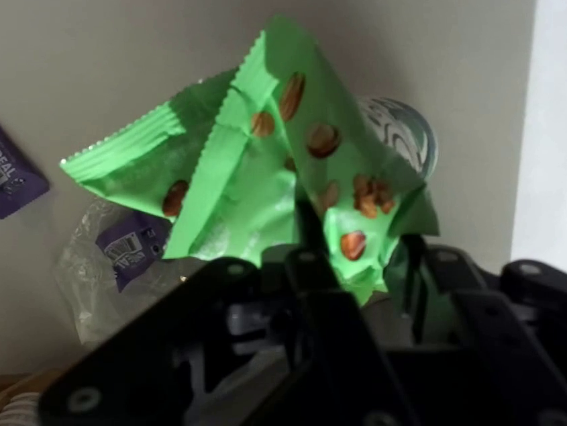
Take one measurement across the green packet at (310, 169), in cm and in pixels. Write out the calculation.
Physical size ≈ 7.7 cm
Edge pixels: (211, 131), (435, 217)
Size in pixels = √((435 - 211)² + (217 - 131)²) = 240 px
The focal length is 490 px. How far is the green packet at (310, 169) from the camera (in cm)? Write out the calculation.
Distance from the camera = focal length × physical size / size in pixels = 490 × 7.7 / 240 = 15.7 cm
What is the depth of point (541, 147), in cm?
29.3
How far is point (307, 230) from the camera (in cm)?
14.6
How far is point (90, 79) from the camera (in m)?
0.33
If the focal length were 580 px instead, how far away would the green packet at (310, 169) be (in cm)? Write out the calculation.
Distance from the camera = focal length × physical size / size in pixels = 580 × 7.7 / 240 = 18.6 cm
